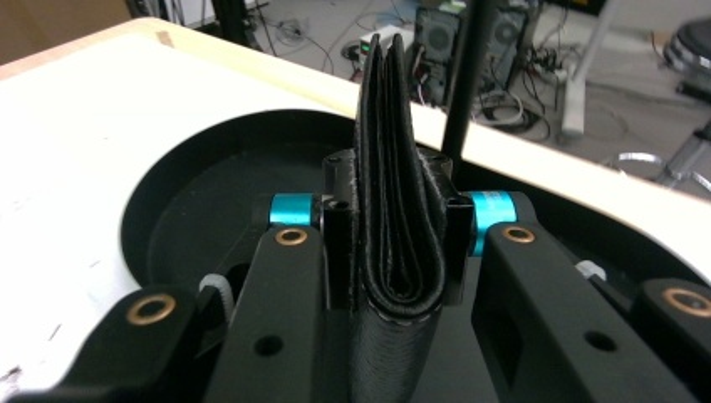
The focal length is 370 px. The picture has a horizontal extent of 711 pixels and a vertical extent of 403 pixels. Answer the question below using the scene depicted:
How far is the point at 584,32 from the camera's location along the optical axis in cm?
183.6

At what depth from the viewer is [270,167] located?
249mm

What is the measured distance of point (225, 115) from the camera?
11.65 inches

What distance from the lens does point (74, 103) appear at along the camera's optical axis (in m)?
0.314

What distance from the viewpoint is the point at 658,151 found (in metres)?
1.234

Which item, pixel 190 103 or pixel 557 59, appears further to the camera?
pixel 557 59

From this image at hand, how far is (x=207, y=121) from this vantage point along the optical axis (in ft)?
0.952

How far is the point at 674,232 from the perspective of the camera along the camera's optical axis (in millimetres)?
214

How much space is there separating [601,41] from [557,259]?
1.608 meters

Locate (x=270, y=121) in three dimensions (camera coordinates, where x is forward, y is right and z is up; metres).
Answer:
(0.249, -0.057, 0.054)

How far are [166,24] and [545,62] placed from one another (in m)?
1.613

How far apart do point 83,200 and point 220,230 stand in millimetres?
100

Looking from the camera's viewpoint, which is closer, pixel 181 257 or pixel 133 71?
pixel 181 257

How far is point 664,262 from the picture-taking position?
0.165 m

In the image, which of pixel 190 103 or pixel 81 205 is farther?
pixel 190 103

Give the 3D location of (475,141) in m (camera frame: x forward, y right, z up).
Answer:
(0.280, 0.092, 0.045)

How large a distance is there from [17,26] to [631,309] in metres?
0.798
